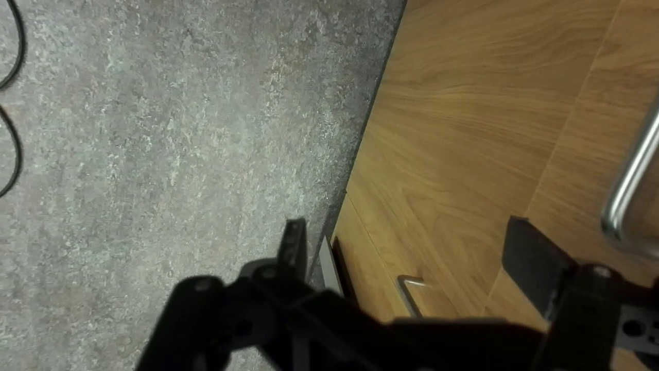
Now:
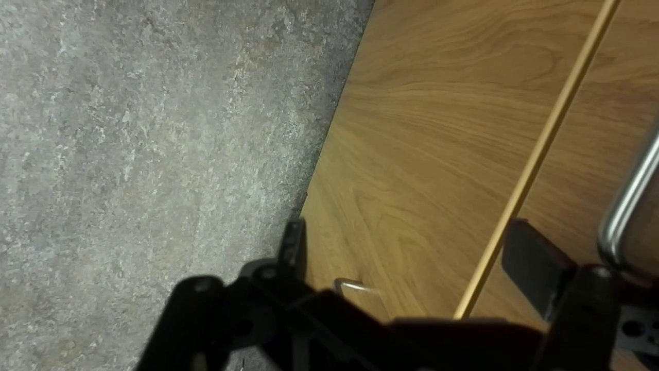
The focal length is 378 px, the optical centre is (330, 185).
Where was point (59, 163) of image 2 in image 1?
[111, 171]
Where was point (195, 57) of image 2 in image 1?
[233, 64]
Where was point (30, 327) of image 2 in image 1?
[90, 325]
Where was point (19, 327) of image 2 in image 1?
[80, 326]
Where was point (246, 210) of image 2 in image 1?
[285, 209]
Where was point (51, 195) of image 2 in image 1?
[105, 202]
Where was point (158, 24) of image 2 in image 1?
[197, 35]
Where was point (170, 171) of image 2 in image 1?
[212, 174]
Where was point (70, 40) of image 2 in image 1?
[116, 55]
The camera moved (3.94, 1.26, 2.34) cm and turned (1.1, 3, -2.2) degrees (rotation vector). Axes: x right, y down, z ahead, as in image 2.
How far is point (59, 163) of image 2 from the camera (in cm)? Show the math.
In image 1: (111, 171)
Lens distortion: small
With the camera's turn undone = (111, 171) rotated by (-1.1, -3, 2.2) degrees = (84, 169)
Parallax in x = 84 − 59 = 25 px
Pixels from centre = 84 − 330 = -246 px
Depth = (focal length × move right − pixels from centre × move ahead) / parallax = (378 × 3.94 − (-246) × 2.34) / 25 = (1489.32 − (-575.64)) / 25 = 2064.96 / 25 = 82.6 cm
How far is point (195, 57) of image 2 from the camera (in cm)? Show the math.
In image 1: (233, 64)
Lens distortion: small
With the camera's turn undone = (233, 64) rotated by (-1.1, -3, 2.2) degrees = (217, 66)
Parallax in x = 217 − 195 = 22 px
Pixels from centre = 217 − 330 = -113 px
Depth = (focal length × move right − pixels from centre × move ahead) / parallax = (378 × 3.94 − (-113) × 2.34) / 22 = (1489.32 − (-264.42)) / 22 = 1753.74 / 22 = 79.7 cm
